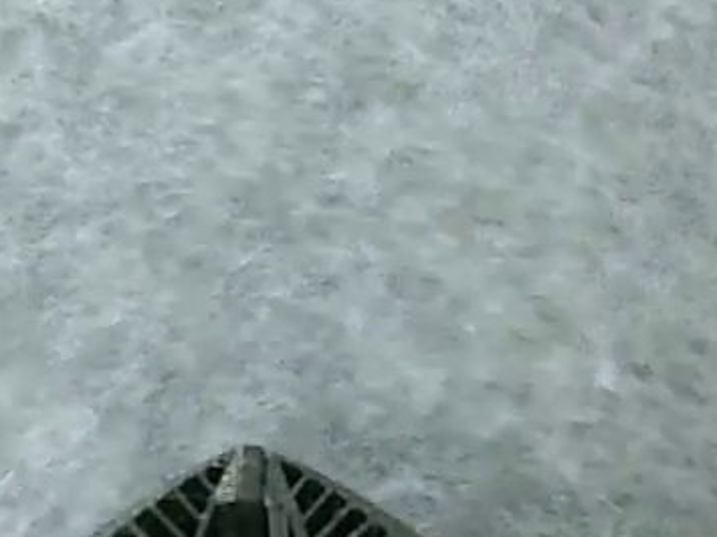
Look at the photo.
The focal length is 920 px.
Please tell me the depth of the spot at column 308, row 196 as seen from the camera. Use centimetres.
14.7 centimetres.
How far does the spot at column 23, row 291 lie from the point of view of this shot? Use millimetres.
140 millimetres.
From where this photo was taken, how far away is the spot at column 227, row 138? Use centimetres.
14.8 centimetres.
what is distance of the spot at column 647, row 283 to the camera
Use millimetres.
151 millimetres.
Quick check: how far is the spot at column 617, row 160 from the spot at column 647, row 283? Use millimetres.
21 millimetres.
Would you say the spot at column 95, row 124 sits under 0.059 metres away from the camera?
No.
